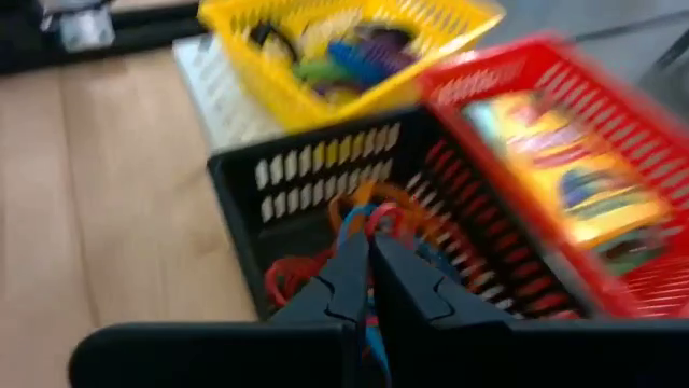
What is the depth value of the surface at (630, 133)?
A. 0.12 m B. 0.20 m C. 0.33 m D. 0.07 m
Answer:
B. 0.20 m
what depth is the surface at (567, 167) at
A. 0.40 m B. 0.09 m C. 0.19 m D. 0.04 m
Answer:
C. 0.19 m
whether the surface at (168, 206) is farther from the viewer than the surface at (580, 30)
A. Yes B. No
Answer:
B. No
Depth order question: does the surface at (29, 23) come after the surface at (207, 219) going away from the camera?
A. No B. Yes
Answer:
B. Yes
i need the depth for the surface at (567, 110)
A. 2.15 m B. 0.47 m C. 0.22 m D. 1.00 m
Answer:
C. 0.22 m
